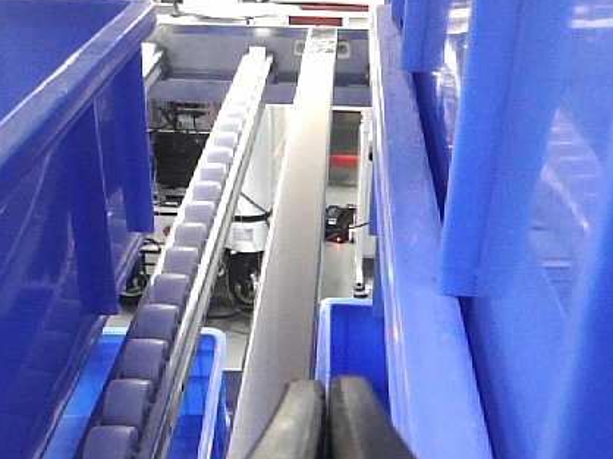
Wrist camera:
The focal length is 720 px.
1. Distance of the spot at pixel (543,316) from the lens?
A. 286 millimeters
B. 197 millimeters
B.
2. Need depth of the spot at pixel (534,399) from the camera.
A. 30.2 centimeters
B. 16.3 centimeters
B.
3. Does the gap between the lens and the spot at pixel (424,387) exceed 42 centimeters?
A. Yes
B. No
B.
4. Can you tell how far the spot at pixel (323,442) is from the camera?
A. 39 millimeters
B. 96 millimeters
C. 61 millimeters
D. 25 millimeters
B.
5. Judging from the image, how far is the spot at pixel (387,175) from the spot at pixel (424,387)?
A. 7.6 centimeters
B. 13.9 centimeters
B.
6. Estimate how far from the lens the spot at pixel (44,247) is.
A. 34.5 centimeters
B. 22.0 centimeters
A.
